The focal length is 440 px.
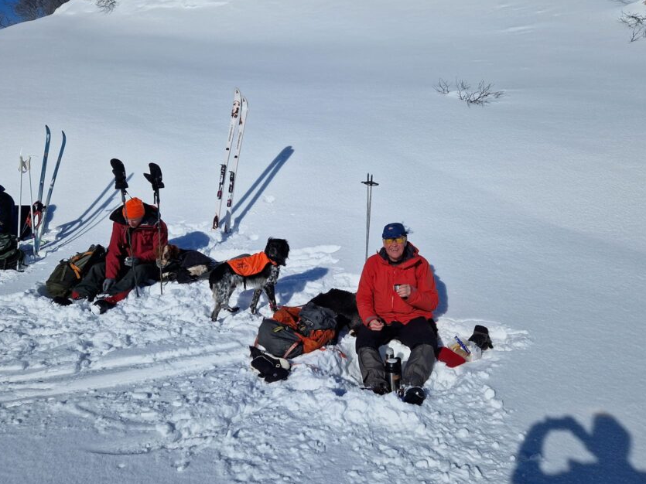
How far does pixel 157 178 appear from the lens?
5.92 meters

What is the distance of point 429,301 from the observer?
14.0 feet

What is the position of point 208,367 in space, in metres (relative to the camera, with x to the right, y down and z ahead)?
(-1.02, 1.12, 3.89)

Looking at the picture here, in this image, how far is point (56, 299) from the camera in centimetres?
477

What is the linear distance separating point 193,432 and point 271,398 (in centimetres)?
64

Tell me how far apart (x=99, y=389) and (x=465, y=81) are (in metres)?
11.1

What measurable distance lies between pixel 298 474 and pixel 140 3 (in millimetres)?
25083

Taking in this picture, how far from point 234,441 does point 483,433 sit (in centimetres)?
172

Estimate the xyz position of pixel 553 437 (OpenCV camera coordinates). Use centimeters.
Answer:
(157, 133, 313)

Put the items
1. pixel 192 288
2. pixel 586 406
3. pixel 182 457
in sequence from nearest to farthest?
pixel 182 457, pixel 586 406, pixel 192 288

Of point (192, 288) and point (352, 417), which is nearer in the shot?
point (352, 417)

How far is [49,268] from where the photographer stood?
5.77 m

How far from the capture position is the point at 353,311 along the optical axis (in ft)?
15.5

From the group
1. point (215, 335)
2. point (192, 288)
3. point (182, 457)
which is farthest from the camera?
point (192, 288)

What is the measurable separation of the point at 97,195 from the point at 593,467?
775 cm

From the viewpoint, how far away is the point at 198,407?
328cm

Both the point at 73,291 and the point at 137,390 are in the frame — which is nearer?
the point at 137,390

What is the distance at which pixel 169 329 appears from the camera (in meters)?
4.52

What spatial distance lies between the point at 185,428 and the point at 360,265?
130 inches

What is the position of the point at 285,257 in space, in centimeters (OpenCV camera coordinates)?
(-40, 16, 464)

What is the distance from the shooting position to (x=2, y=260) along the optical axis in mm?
5576

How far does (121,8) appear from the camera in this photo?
21.5m

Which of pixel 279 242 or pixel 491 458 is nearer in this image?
pixel 491 458
